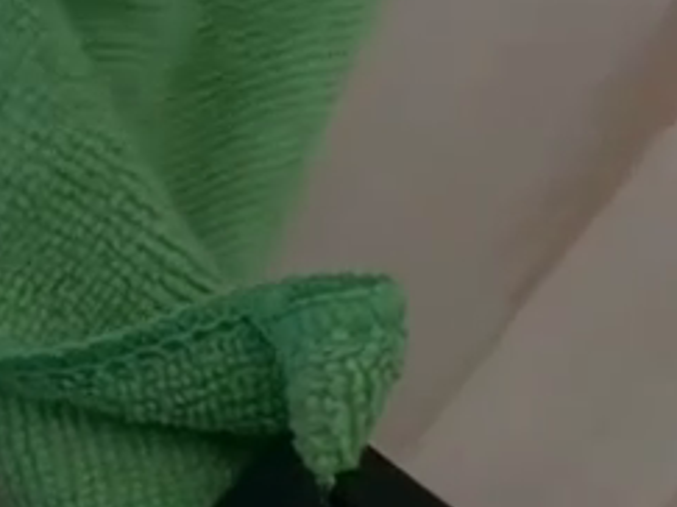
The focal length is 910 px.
In the actual world, the spot at pixel (592, 137) is how far from the green towel at (332, 385)?
a) 4.7 cm
b) 10.0 cm
c) 21.6 cm
d) 2.2 cm

b) 10.0 cm

Which has the lower depth value, the spot at pixel (358, 232) or the green towel at (332, 385)?
a) the spot at pixel (358, 232)
b) the green towel at (332, 385)

b) the green towel at (332, 385)

Please determine how far apart the spot at pixel (358, 232) and the spot at pixel (338, 96) are. Answer in centimetres.

2.3 cm

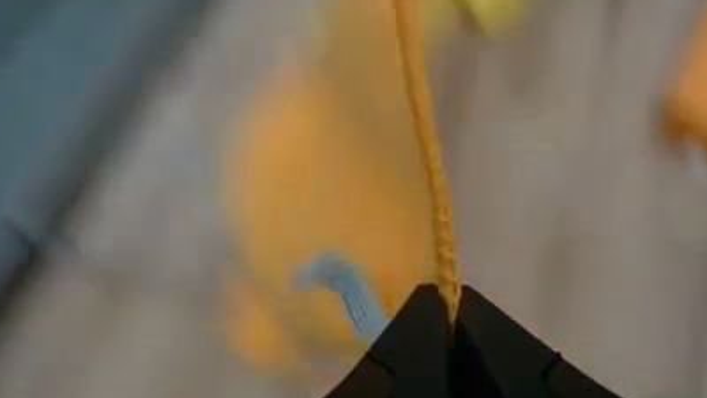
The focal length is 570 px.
In the actual world, the spot at pixel (596, 329) is how far from the spot at pixel (181, 98)?
a) 27.5 cm
b) 39.9 cm

b) 39.9 cm

Which has the lower depth value, the spot at pixel (596, 329) or the spot at pixel (465, 101)?
a) the spot at pixel (596, 329)
b) the spot at pixel (465, 101)

a) the spot at pixel (596, 329)

Please determine how far apart the spot at pixel (465, 101) and the spot at pixel (80, 262) are.
a) 10.5 cm
b) 5.8 cm
c) 19.0 cm
d) 34.5 cm

d) 34.5 cm

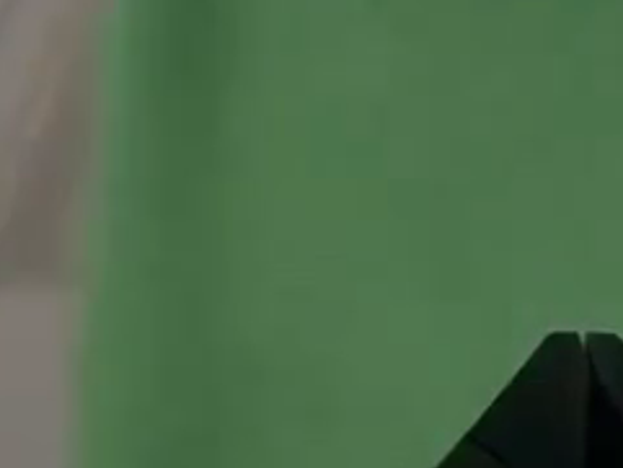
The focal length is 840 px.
In the actual world, the cloth at (409, 102) is how far from the spot at pixel (143, 381)?
a) 10.3 cm
b) 15.2 cm

a) 10.3 cm

Please determine how far apart the spot at pixel (267, 120) and the spot at pixel (32, 42) are.
a) 7.1 cm
b) 10.2 cm
c) 14.5 cm

a) 7.1 cm

